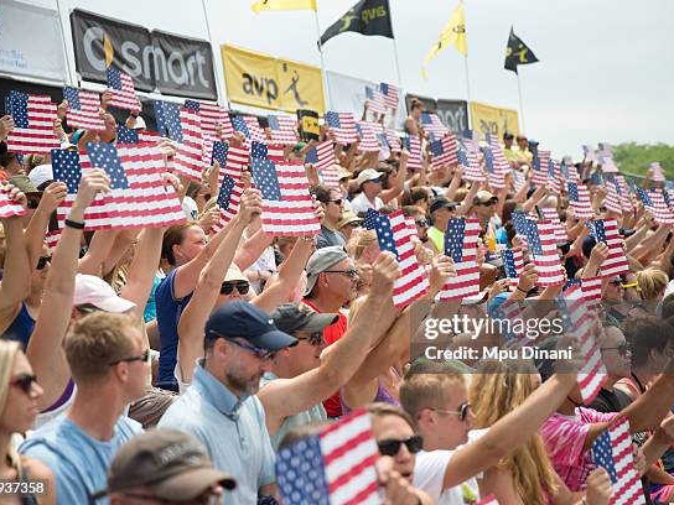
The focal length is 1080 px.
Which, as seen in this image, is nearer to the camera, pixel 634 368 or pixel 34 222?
pixel 34 222

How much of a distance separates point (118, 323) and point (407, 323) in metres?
2.20

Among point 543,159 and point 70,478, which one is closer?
point 70,478

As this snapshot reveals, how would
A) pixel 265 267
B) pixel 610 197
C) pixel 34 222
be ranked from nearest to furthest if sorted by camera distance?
pixel 34 222, pixel 265 267, pixel 610 197

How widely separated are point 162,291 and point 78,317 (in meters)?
1.42

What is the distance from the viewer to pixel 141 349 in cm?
390

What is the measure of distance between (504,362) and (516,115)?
3094 cm

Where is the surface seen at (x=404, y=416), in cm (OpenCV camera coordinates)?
(24, 58, 380)

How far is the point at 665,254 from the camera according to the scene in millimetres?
13778

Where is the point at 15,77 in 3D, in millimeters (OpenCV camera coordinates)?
(-4016, -2190, 13519)

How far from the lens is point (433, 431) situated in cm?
453

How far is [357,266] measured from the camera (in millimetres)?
7308

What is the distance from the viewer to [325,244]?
376 inches

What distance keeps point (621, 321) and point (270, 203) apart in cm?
341

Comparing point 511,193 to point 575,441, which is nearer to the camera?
point 575,441

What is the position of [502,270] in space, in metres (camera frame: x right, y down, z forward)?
(1.72, 0.19, 11.26)

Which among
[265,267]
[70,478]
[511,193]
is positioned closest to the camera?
[70,478]

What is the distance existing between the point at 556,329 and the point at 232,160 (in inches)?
162

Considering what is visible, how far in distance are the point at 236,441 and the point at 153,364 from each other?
2.40m

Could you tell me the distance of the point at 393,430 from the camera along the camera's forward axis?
12.1ft

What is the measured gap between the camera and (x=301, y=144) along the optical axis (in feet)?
50.8

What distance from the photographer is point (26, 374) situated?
11.0ft

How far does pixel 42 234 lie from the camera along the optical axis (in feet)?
18.0
